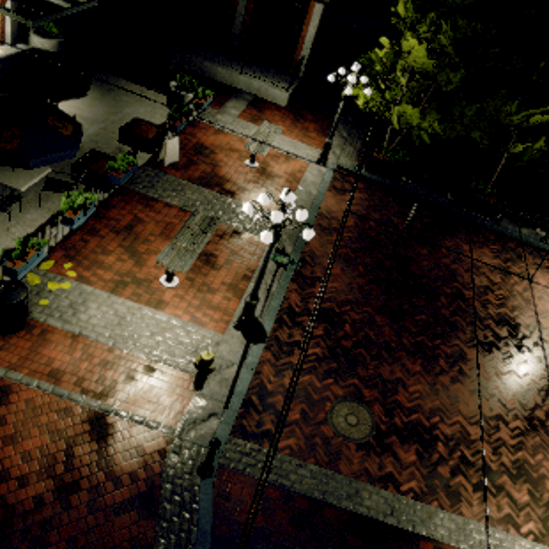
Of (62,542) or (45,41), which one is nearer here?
(62,542)

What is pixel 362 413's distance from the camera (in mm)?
12071

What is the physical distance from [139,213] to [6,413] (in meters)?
6.14

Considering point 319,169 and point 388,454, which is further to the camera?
point 319,169

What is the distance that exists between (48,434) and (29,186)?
6.94m

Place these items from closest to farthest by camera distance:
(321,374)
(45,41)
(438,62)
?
1. (321,374)
2. (438,62)
3. (45,41)

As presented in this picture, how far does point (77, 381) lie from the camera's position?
1104 centimetres

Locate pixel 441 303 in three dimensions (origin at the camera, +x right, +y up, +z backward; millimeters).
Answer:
(4748, -807, -15550)

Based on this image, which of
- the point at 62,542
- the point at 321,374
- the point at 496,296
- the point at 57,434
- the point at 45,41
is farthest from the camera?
the point at 45,41

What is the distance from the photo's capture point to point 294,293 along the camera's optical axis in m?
14.4

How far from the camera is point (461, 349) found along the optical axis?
14.3m

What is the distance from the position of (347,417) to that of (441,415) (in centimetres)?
229

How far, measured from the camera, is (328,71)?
25.3 meters

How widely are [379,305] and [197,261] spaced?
15.7ft

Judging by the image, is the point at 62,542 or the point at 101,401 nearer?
the point at 62,542

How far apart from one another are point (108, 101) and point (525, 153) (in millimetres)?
13719

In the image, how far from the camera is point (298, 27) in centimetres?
2289

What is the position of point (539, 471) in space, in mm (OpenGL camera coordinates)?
(5766, -4264, -11992)

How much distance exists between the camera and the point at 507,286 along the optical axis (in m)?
17.0

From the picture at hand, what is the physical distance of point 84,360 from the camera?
11405 millimetres

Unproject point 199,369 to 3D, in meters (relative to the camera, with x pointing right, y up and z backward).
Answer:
(-1.30, -1.70, -11.02)

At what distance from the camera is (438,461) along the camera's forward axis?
38.1 feet

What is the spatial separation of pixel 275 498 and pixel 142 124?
11533 mm
